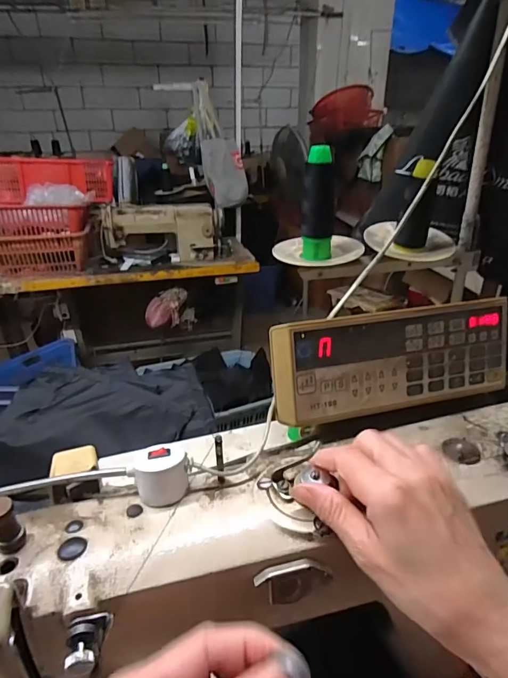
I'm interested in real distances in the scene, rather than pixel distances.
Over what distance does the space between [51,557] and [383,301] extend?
1816 millimetres

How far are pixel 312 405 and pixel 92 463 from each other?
0.178 metres

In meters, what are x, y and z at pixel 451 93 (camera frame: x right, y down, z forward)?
(0.258, -0.321, 0.548)

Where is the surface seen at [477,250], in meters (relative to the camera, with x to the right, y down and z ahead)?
(0.323, -0.128, 0.606)

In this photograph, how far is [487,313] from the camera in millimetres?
375

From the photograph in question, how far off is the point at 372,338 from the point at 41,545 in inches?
11.00

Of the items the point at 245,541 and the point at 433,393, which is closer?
the point at 245,541

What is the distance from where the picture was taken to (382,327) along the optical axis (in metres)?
0.350

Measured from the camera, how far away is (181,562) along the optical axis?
254mm

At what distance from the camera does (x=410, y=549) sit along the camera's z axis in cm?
22.0

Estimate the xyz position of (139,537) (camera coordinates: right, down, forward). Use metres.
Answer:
(-0.073, 0.126, 0.266)

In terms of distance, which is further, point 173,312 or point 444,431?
point 173,312

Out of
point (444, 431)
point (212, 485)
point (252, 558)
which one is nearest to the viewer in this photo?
point (252, 558)

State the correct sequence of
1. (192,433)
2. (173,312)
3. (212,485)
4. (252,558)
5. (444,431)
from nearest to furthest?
(252,558)
(212,485)
(444,431)
(192,433)
(173,312)

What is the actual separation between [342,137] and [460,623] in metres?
2.586

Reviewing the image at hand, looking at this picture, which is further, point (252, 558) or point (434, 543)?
point (252, 558)

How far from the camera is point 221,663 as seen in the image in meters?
0.191

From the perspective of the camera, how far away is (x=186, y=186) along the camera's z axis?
173.7cm

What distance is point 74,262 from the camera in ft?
4.871

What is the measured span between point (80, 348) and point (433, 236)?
1631 mm

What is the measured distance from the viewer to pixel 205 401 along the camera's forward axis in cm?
89.5

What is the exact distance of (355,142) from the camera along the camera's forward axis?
93.46 inches

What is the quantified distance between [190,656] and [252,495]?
0.113m
